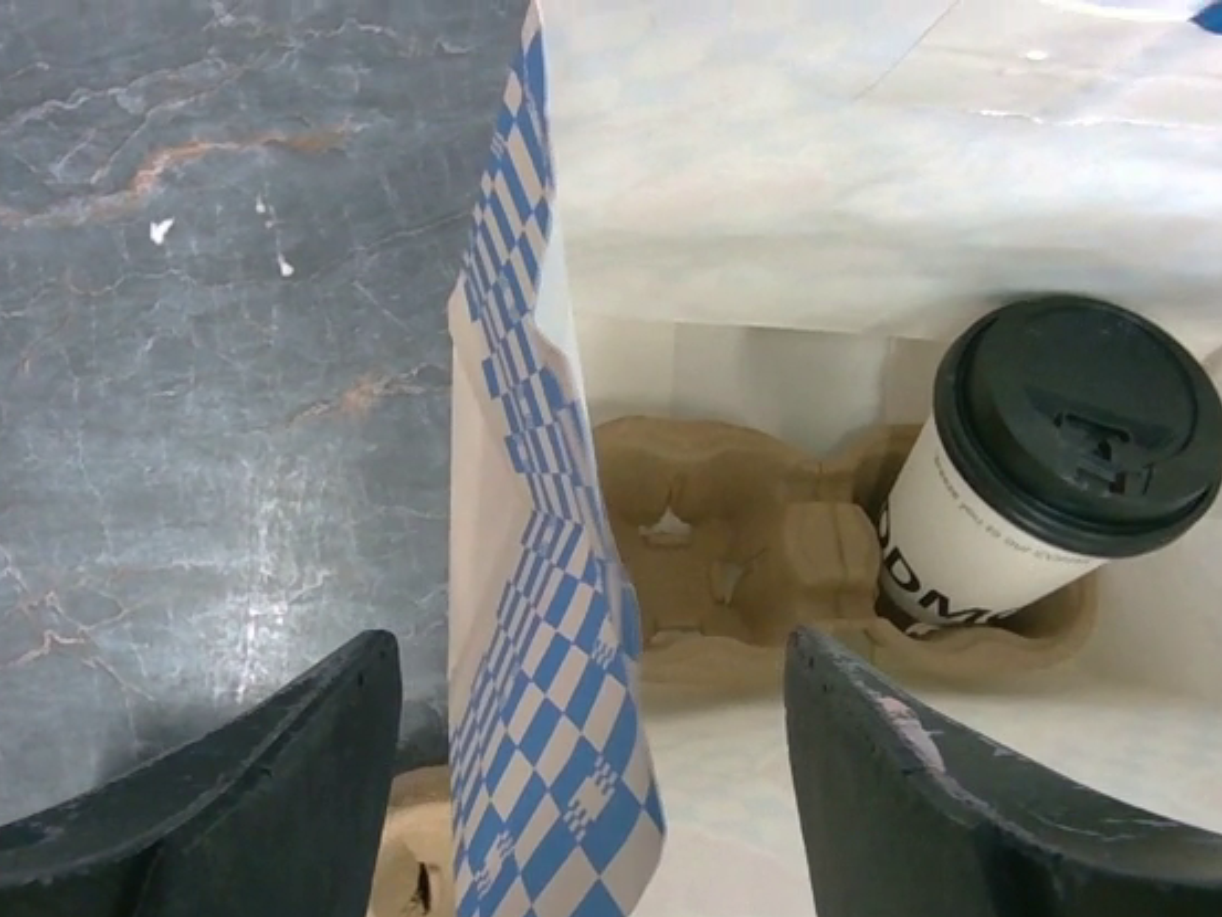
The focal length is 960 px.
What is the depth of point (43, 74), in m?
0.352
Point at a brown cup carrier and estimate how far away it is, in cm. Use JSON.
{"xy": [745, 518], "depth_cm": 39.1}
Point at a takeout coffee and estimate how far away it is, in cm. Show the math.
Location: (1064, 469)
Edge pixels: (974, 323), (1085, 573)
Apparent span = sqrt((1085 - 974)^2 + (573 - 323)^2) = 274 px
Physical span: about 8.6 cm
Depth = focal length * physical span / apparent span = 960 * 8.6 / 274 = 30.1 cm
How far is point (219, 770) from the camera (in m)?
0.091
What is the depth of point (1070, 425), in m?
0.285
